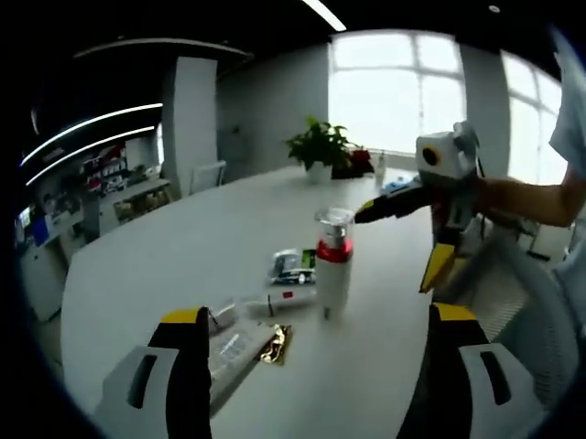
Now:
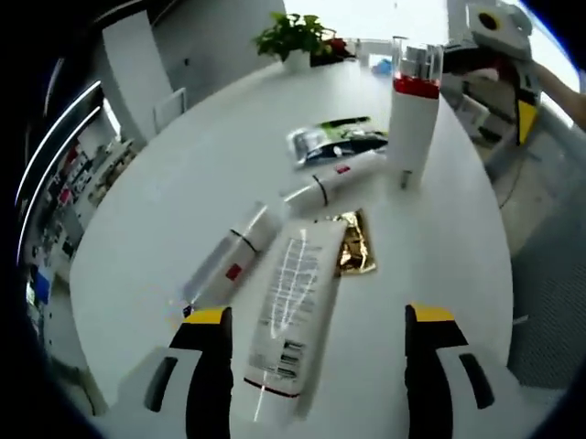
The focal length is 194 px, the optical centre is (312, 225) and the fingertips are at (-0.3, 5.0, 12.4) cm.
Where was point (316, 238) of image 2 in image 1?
[252, 333]
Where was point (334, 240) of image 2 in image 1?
[263, 338]
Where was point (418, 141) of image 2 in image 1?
[332, 290]
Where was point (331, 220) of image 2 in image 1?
[269, 326]
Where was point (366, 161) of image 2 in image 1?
[308, 293]
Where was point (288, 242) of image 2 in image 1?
[236, 330]
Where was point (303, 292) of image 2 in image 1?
[230, 359]
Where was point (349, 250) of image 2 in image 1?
[271, 348]
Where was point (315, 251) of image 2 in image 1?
[248, 340]
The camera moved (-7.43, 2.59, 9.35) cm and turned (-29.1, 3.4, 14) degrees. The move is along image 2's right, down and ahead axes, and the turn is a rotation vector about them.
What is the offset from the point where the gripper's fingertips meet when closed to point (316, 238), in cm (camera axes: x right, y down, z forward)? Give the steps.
In image 1: (252, 333)
Lens distortion: too large to triangulate
Depth ≈ 17.0 cm
Right of the camera = (x − centre x) × depth ÷ focal length = (316 − 312) × 17.0 ÷ 194 = 0.4 cm
Down from the camera = (y − centre y) × depth ÷ focal length = (238 − 225) × 17.0 ÷ 194 = 1.1 cm
From the fingertips = (right, down, depth) − fingertips = (0.4, 1.1, 17.0) − (-0.3, 5.0, 12.4) = (0.7, -3.9, 4.6) cm
Between the fingers? no
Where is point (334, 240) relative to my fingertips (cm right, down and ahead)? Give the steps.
In image 1: (263, 338)
Lens distortion: large, but it has little effect on this depth
With the camera's turn undone = (263, 338) rotated by (29.1, -3.4, -14) degrees = (273, 238)
Disparity in x = 273 − 334 = -61 px
Pixels from centre = 273 − 312 = -39 px
Depth = (focal length × move right − pixels from centre × move ahead) ÷ disparity = (194 × (-7.43) − (-39) × 9.35) ÷ (-61) = (-1441.42 − (-364.65)) ÷ (-61) = -1076.77 ÷ (-61) = 17.7 cm
Right of the camera = (x − centre x) × depth ÷ focal length = (334 − 312) × 17.7 ÷ 194 = 2.0 cm
Down from the camera = (y − centre y) × depth ÷ focal length = (240 − 225) × 17.7 ÷ 194 = 1.4 cm
From the fingertips = (right, down, depth) − fingertips = (2.0, 1.4, 17.7) − (-0.3, 5.0, 12.4) = (2.3, -3.6, 5.3) cm
Between the fingers? no
